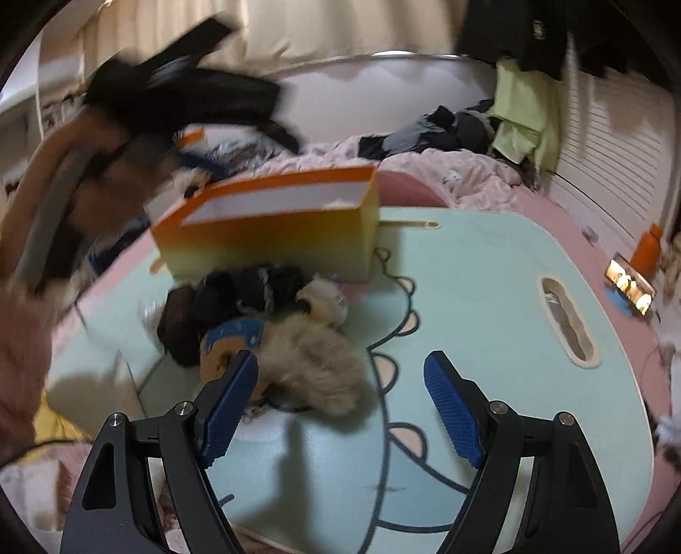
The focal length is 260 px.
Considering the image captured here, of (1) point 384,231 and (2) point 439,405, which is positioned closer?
(2) point 439,405

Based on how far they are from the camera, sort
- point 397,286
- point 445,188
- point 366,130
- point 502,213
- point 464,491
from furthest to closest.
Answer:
point 366,130, point 445,188, point 502,213, point 397,286, point 464,491

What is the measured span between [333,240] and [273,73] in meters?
1.520

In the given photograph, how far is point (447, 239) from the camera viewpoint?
25.4cm

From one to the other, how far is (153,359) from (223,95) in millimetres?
204

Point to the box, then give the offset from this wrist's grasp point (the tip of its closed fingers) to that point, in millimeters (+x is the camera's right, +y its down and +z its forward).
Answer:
(273, 243), offset (-55, -71, 81)

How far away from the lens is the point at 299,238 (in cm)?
20.2

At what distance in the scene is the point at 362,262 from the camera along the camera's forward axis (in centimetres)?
20.7

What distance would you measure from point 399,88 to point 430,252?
1.341 metres

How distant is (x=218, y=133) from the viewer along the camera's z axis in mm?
1344

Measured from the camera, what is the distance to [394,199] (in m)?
0.347

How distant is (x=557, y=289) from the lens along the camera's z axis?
17.3cm

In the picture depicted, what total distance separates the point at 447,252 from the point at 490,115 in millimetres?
1101

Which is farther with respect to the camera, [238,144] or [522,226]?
[238,144]

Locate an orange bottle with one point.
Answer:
(647,252)

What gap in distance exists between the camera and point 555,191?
0.714m

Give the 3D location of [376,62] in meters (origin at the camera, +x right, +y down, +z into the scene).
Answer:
(0.199, -1.176, 1.005)

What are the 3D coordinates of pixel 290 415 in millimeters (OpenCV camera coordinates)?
(-27, 73, 134)

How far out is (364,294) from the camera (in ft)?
0.676

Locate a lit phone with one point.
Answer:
(630, 281)
